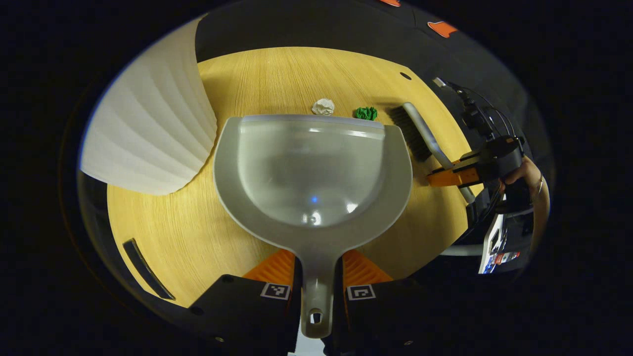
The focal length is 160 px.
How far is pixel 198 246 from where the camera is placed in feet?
0.564

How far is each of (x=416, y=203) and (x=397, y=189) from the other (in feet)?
0.523

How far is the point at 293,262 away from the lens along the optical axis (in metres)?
0.104

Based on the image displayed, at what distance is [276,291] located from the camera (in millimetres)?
61

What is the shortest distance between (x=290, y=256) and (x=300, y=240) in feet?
0.078

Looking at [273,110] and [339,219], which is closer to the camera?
[339,219]

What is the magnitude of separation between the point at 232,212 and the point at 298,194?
72mm

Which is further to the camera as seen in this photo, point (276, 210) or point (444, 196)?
point (444, 196)

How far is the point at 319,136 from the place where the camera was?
171 mm

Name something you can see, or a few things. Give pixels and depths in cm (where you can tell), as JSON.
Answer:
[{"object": "wood-grain desktop", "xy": [277, 79], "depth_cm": 27.3}, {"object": "ribbed white garbage bin", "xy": [148, 128]}, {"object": "white paper wad", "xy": [323, 106], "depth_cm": 25.0}, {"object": "green paper wad", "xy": [366, 113], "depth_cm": 27.9}, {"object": "grey plastic dustpan", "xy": [311, 173], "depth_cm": 17.2}]

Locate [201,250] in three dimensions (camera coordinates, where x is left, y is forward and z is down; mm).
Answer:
(175, 172, 121)

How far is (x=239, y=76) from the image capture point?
257 mm

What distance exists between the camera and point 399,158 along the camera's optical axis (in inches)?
6.25

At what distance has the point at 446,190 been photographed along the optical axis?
0.952 ft

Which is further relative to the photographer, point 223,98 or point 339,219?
point 223,98

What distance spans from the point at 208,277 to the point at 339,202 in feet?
0.797

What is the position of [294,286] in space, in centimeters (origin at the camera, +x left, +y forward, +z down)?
(1.2, 7.4, 7.2)

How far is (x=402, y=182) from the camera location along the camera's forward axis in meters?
0.148
